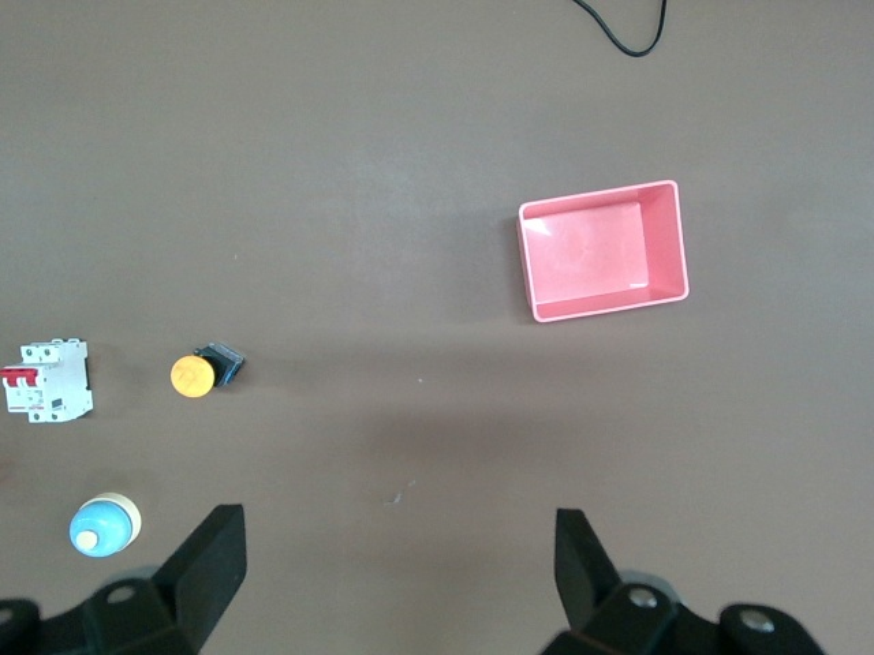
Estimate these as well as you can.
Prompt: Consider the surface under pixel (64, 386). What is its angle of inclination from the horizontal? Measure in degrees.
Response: 89

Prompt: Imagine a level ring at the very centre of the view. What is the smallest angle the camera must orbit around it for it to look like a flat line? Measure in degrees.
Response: 83

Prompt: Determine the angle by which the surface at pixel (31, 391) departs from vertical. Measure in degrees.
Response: 86

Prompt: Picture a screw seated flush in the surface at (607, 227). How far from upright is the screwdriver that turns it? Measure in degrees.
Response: 1

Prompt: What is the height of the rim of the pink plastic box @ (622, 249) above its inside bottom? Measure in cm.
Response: 6.4

